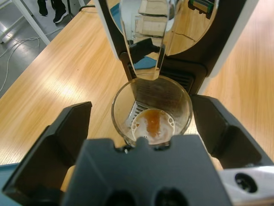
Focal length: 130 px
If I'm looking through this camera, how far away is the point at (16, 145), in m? About 0.233 meters from the camera.
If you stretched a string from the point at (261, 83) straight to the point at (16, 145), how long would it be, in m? Roughly 0.465 meters.
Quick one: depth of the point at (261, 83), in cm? It's 22.8 centimeters away.
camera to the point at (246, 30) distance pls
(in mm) About 291 millimeters from the camera.
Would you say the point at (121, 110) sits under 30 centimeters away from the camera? yes
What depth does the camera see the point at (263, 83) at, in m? I'd estimate 0.228 meters.
